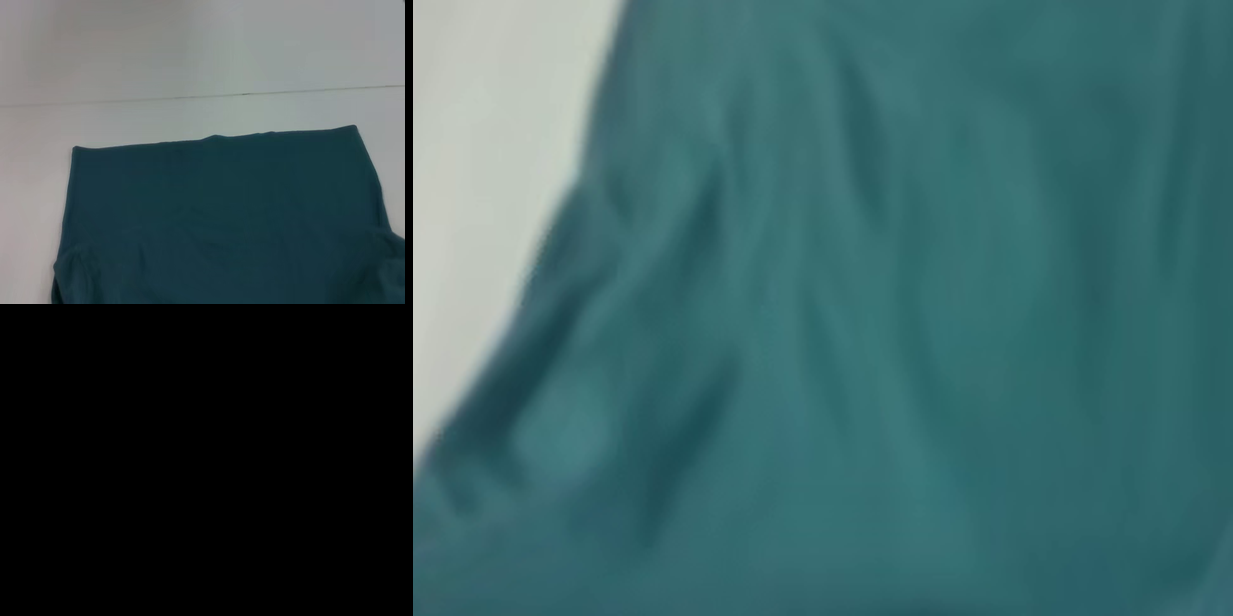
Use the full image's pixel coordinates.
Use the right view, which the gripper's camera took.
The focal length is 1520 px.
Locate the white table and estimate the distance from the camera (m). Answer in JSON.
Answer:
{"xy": [515, 67], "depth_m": 0.781}

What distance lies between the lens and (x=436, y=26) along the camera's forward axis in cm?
93.5

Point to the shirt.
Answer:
[1144, 316]

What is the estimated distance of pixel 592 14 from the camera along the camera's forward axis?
706 mm

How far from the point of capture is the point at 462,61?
0.863 m

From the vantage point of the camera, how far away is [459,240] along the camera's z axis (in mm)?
770

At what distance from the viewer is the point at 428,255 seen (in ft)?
2.629
